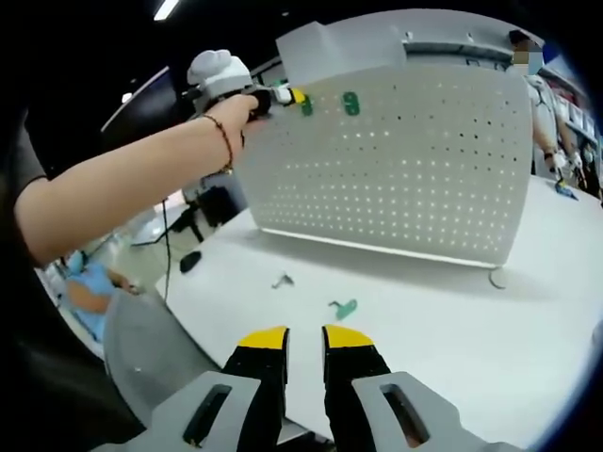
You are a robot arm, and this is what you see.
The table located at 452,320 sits 0.237m from the camera.
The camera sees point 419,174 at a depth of 0.291m.
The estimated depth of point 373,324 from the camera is 0.290m.
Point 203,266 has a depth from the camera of 0.571m.
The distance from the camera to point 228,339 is 0.327m.
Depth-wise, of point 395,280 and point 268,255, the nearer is point 395,280.
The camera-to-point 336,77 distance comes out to 0.262m.
